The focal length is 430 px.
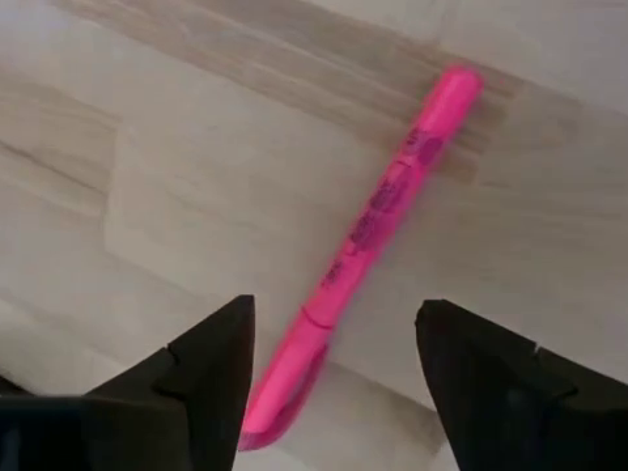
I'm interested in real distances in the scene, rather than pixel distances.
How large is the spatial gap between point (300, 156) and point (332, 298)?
41 millimetres

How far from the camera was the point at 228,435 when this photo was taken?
0.260ft

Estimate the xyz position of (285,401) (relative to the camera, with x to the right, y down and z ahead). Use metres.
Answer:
(-0.010, 0.055, 0.141)

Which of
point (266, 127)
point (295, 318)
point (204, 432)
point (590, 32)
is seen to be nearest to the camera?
point (204, 432)

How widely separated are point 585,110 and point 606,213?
1.01 inches

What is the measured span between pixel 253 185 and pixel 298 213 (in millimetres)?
16

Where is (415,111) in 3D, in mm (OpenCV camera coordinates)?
(25, -31, 107)

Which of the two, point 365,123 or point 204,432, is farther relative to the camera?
point 365,123

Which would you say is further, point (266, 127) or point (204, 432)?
point (266, 127)

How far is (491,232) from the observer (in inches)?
4.46

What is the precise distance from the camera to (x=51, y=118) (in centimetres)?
13.5

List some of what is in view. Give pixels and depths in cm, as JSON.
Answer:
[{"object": "pink pen", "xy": [376, 236], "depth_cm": 11.4}]

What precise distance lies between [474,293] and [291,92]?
0.246 ft

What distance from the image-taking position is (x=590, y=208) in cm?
10.6

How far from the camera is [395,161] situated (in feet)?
0.357

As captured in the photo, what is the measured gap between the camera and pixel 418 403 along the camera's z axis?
138mm

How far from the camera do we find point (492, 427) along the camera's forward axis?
0.074 m

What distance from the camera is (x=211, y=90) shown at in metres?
0.118
